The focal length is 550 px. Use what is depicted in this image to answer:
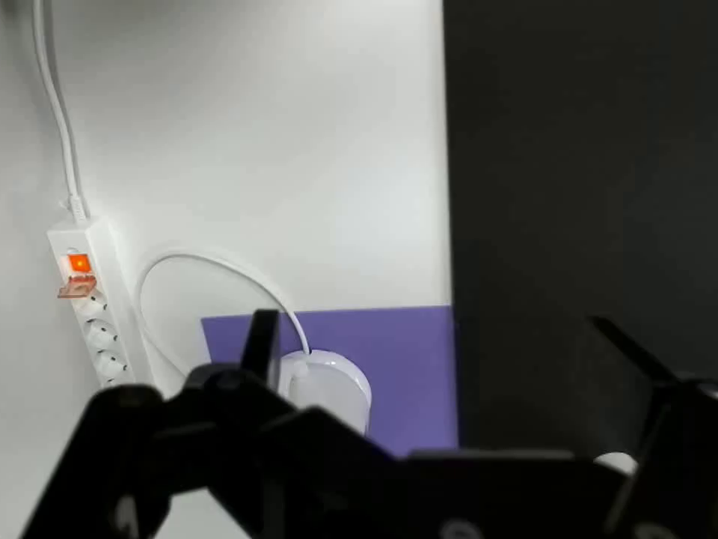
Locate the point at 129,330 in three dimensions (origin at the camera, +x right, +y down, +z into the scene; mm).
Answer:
(-274, 73, 640)

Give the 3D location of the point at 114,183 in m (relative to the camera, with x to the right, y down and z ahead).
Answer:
(-0.258, -0.091, 0.566)

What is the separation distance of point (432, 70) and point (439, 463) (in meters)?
0.463

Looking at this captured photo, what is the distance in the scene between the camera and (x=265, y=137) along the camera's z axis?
538 mm

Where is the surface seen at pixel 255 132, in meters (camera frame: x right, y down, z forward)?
(-0.102, -0.135, 0.536)

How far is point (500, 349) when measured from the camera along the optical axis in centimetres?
64.0

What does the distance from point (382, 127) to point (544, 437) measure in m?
0.440

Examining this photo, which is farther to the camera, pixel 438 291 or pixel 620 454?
pixel 620 454

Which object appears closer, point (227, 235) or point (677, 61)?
point (677, 61)

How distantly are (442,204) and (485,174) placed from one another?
0.051 meters

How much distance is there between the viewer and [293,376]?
0.628 metres

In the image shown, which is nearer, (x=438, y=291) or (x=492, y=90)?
(x=492, y=90)

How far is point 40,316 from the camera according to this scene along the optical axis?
0.648 meters

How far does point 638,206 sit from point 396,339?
0.933 feet

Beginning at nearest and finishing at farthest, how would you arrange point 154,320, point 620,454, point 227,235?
point 227,235 < point 154,320 < point 620,454

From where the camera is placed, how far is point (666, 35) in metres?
0.483

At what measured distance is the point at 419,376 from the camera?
67.0 cm

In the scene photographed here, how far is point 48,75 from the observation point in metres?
0.506

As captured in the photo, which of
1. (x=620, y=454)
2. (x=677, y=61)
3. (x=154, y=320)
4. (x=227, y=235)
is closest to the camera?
(x=677, y=61)

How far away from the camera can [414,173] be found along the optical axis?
0.551 meters

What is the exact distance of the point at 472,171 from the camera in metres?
0.545

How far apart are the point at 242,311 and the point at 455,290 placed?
9.61 inches

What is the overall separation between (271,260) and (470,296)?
0.222 meters
